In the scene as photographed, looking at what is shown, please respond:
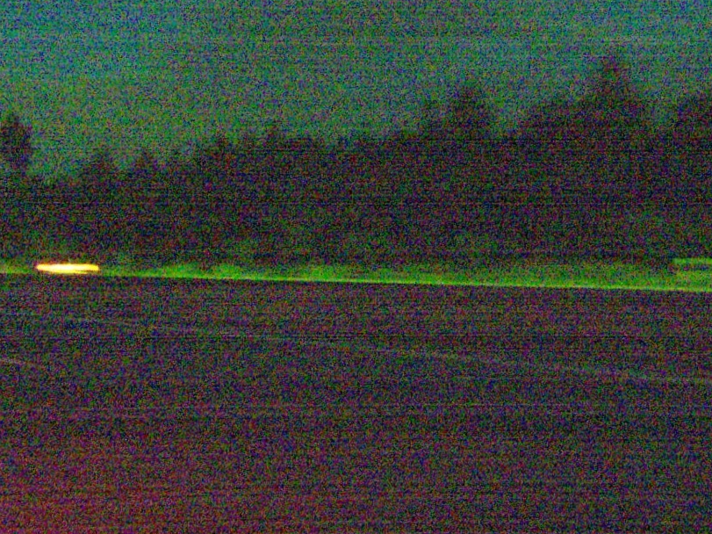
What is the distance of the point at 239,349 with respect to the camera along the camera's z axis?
13.4 meters

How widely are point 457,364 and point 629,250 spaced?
33066 millimetres

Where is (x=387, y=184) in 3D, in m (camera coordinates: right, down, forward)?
(2.95, -7.14, 78.05)

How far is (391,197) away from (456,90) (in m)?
11.2

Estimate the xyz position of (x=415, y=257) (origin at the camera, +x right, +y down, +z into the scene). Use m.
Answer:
(3.77, -0.57, 53.88)

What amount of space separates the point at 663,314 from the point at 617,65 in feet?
189

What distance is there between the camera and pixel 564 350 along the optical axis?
1138cm

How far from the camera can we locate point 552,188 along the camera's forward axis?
231ft

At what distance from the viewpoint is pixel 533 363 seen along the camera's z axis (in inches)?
419

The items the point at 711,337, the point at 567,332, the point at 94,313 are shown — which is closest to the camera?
the point at 711,337

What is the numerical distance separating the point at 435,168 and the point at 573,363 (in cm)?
6931

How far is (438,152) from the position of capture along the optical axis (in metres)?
73.3

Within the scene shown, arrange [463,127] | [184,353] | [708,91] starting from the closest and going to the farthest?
[184,353] → [708,91] → [463,127]

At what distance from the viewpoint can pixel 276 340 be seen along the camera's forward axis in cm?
1451

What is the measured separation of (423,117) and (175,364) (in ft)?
220

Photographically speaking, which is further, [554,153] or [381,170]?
[381,170]

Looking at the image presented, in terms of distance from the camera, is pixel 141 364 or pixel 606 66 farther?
pixel 606 66

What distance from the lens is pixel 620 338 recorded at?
1084cm

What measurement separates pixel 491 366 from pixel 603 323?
1778 millimetres

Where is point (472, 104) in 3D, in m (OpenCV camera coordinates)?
(9.70, -13.04, 71.09)

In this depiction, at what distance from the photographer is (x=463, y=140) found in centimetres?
7053

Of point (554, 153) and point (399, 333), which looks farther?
point (554, 153)

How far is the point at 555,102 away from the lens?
66152mm
